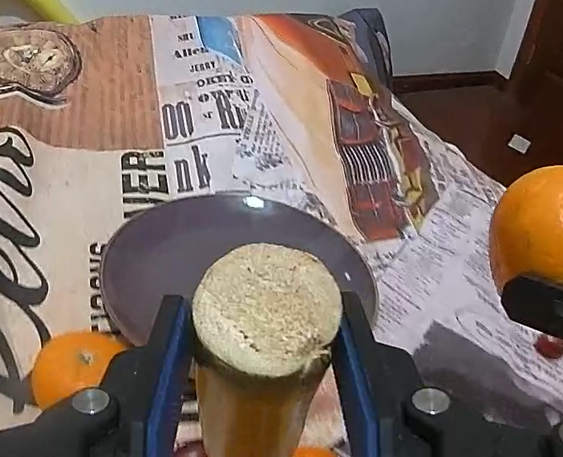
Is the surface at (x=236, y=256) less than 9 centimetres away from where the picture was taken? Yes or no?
No
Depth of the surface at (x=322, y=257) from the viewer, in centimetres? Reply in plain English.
Its depth is about 38.3 centimetres.
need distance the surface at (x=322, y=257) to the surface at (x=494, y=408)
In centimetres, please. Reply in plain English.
I'd say 17.4 centimetres.
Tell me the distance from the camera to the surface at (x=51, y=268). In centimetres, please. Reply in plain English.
I'd say 33.4 centimetres.
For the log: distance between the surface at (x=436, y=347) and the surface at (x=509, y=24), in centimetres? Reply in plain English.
About 217.0 centimetres.
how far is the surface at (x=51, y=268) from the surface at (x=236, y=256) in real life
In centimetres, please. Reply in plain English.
It comes to 26.8 centimetres.
